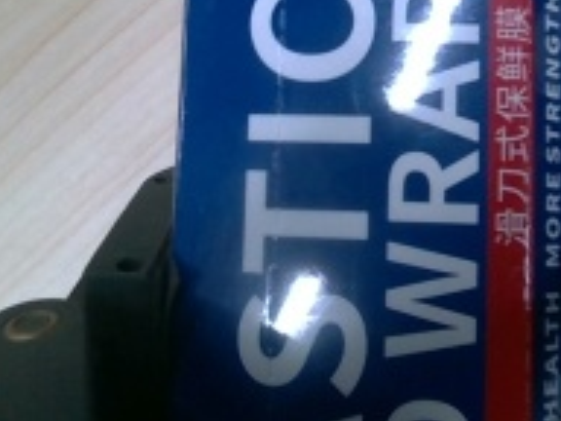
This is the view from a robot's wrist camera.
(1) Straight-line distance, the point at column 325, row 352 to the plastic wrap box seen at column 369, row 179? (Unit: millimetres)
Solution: 19
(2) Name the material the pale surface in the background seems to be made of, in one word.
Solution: Wood
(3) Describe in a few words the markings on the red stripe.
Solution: White Chinese characters
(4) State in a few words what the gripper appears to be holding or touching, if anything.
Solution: Possibly the blue box
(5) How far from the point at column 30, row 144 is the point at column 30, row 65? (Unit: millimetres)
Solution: 26
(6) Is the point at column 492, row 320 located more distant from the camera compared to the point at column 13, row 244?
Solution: No.
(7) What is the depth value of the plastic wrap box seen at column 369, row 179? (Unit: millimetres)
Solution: 68
